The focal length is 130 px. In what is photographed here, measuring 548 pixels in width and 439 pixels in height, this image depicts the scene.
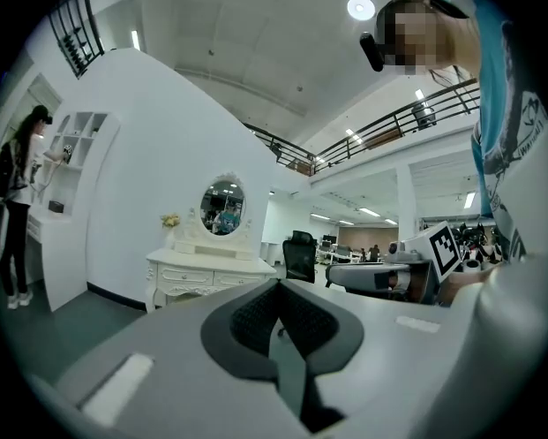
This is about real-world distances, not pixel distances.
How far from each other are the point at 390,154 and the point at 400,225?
1.227 meters

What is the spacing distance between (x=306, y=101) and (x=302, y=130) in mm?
1244

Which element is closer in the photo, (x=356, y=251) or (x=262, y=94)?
(x=262, y=94)

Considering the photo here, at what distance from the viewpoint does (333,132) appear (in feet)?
13.960

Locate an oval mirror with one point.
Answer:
(223, 205)

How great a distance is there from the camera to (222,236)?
1254mm

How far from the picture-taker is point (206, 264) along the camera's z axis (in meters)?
0.885

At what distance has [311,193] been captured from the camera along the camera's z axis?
379.2cm

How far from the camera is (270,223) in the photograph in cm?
426.7

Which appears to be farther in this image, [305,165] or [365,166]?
[305,165]

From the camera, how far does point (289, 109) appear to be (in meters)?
4.030

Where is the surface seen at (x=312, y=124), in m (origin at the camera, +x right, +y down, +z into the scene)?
(1.438, -3.560, 4.210)

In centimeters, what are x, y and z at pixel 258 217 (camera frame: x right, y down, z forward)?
(-17.1, -1.9, 142.5)

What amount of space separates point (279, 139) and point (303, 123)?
2.222 metres

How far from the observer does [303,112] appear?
160.10 inches

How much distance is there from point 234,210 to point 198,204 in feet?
1.189

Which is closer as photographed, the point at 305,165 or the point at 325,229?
the point at 305,165

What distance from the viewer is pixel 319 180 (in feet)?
11.270
